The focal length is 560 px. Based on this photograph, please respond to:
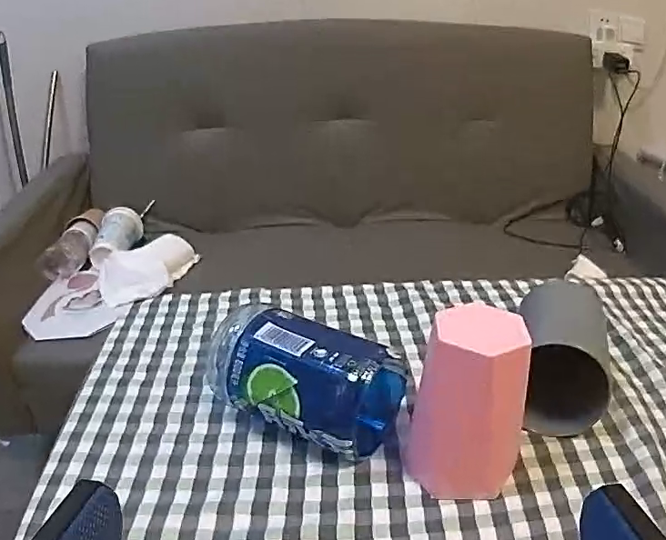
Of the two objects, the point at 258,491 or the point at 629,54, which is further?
the point at 629,54

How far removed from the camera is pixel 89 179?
1.22m

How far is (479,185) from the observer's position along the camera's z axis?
3.995 ft

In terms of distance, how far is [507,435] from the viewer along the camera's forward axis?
10.80 inches

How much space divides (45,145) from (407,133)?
0.87 m

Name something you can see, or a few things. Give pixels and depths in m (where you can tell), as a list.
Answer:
- blue bottle (312,381): 0.302 m
- grey cup (564,358)
- pink faceted cup (469,402): 0.264 m
- grey sofa (335,134): 1.182 m

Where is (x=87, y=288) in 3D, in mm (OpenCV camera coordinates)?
(-456, 27, 974)

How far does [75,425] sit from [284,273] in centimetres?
68.4

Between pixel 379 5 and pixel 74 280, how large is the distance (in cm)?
88.6

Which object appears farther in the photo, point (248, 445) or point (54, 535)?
point (248, 445)

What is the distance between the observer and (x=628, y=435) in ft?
1.05

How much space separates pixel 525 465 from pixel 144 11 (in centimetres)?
124.9

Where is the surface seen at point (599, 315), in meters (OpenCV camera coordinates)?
(0.185, 0.028, 0.358)

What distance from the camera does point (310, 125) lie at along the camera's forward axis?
1177mm

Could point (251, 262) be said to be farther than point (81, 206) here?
No

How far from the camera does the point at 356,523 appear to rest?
0.903 feet

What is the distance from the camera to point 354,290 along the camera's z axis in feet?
1.68

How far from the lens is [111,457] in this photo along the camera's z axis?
320mm
